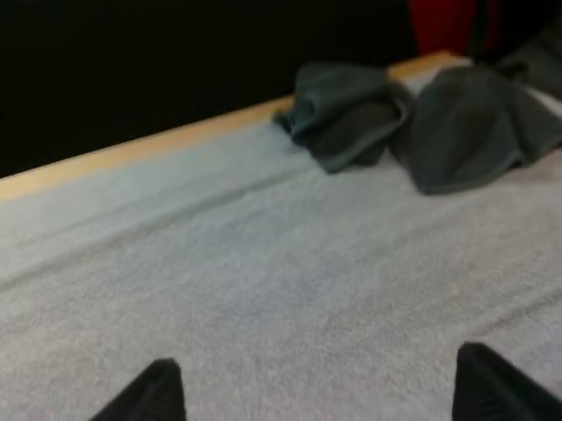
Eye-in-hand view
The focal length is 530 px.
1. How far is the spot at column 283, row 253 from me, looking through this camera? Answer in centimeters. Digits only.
47
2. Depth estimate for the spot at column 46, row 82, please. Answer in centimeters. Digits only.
72
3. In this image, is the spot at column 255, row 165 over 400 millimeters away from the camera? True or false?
True.
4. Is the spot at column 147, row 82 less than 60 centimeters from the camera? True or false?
False.
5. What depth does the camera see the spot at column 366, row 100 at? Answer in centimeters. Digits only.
58
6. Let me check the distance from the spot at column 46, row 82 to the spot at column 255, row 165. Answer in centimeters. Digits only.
37
